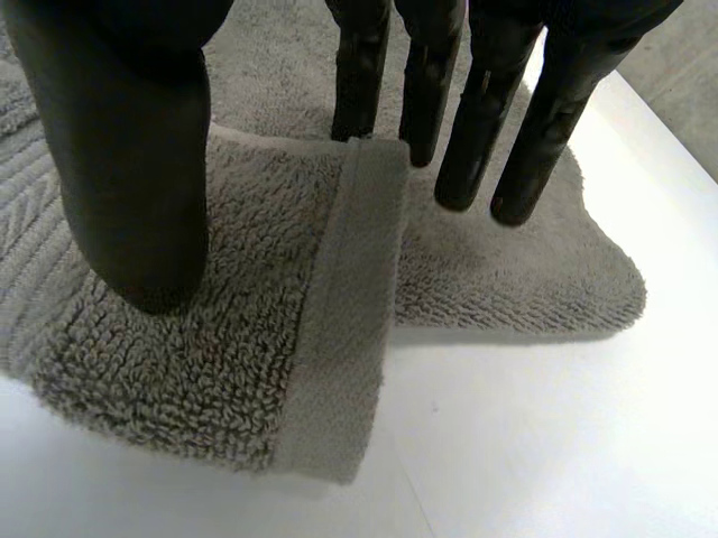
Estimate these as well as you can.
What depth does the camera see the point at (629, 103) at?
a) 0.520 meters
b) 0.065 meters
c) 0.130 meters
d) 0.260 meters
a) 0.520 meters
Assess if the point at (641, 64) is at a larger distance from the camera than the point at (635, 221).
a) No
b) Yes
b) Yes
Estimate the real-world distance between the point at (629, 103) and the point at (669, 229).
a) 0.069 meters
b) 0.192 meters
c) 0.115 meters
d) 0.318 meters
b) 0.192 meters
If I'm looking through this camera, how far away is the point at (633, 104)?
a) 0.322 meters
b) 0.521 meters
b) 0.521 meters
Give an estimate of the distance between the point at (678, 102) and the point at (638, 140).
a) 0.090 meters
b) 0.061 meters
a) 0.090 meters
